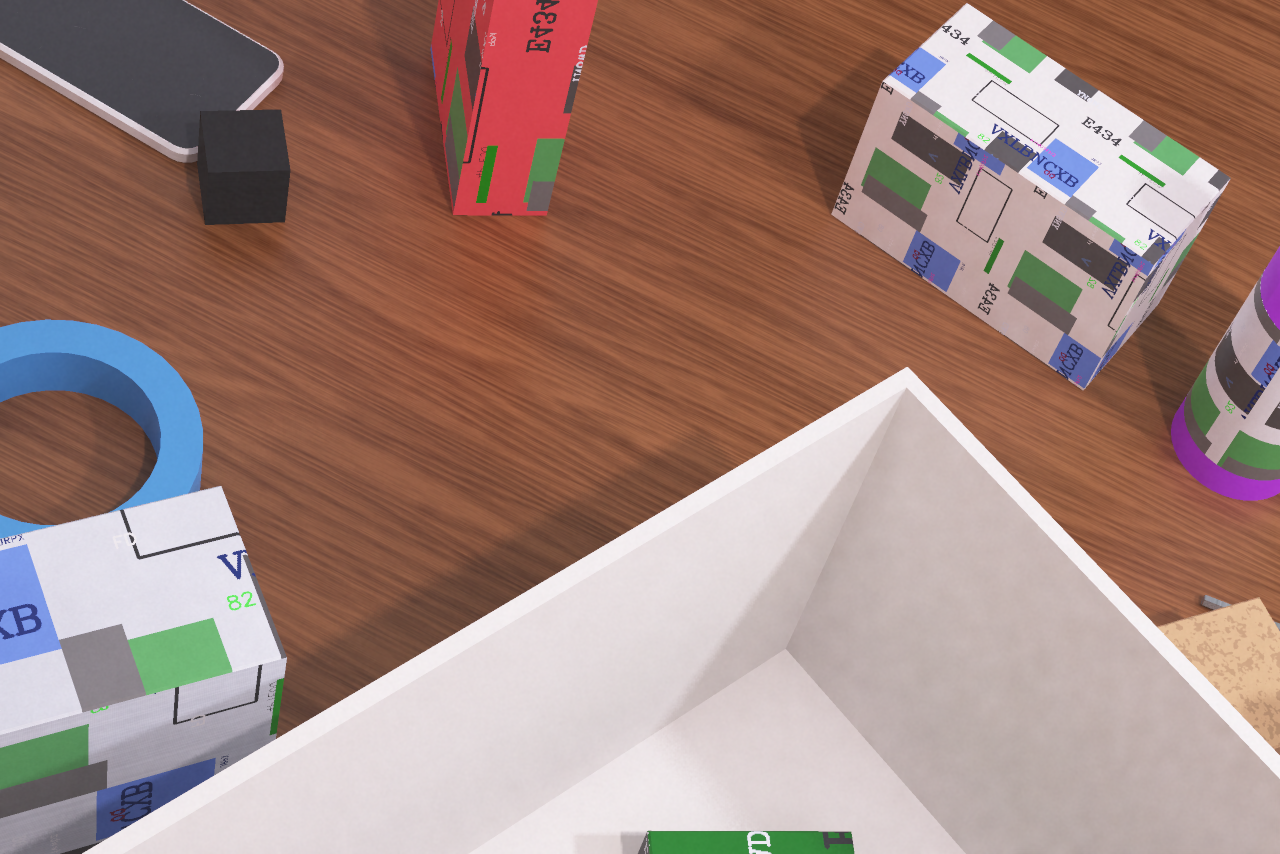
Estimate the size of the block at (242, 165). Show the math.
True span ≈ 4.5 cm
Edge pixels: (241, 110), (245, 223)
Span in the image = √((245 − 241)² + (223 − 110)²) = 113 px
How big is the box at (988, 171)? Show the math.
True span ≈ 14.5 cm
Edge pixels: (876, 97), (1165, 289)
Span in the image = √((1165 − 876)² + (289 − 97)²) = 347 px
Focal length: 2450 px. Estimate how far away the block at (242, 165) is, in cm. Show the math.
Distance from the camera = focal length × true span ÷ span in the image = 2450 × 4.5 ÷ 113 = 97.6 cm
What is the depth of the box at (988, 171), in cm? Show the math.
Distance from the camera = focal length × true span ÷ span in the image = 2450 × 14.5 ÷ 347 = 102.4 cm
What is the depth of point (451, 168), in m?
1.010
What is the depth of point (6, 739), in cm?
67.3
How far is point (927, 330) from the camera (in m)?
1.021
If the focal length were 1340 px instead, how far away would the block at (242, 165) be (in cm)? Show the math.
Distance from the camera = focal length × true span ÷ span in the image = 1340 × 4.5 ÷ 113 = 53.4 cm
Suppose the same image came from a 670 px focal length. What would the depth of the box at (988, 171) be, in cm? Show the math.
Distance from the camera = focal length × true span ÷ span in the image = 670 × 14.5 ÷ 347 = 28.0 cm
